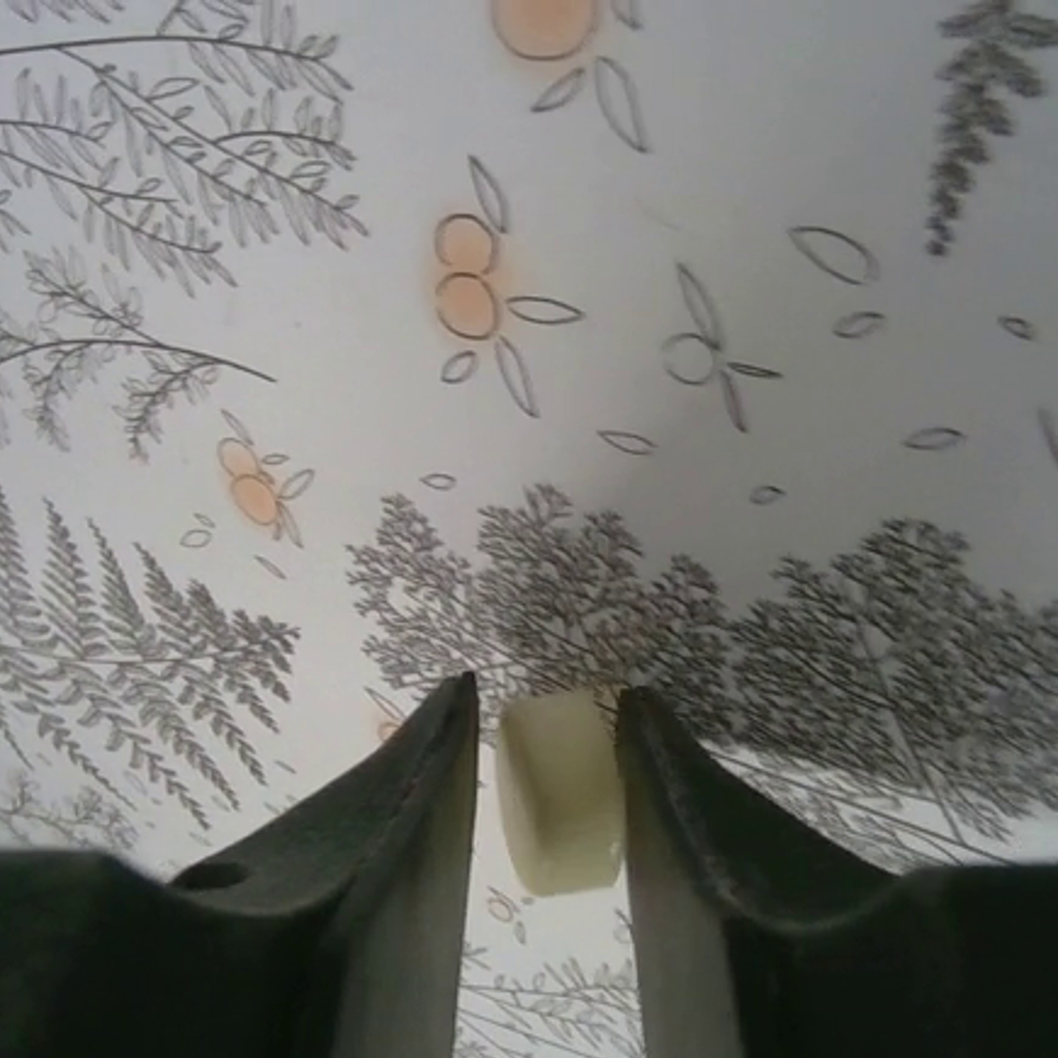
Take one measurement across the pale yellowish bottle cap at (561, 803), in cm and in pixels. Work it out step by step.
Actual size ≈ 3.3 cm
Endpoints: (548, 693), (573, 893)
Size in the image = √((573 − 548)² + (893 − 693)²) = 202 px
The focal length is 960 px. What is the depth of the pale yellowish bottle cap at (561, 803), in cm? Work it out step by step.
Distance = focal length × actual size ÷ size in the image = 960 × 3.3 ÷ 202 = 15.7 cm
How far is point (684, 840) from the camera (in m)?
0.085
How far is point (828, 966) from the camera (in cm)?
4.4
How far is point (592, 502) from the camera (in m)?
0.134
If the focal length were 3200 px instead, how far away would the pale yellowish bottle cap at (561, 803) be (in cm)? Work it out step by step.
Distance = focal length × actual size ÷ size in the image = 3200 × 3.3 ÷ 202 = 52.3 cm
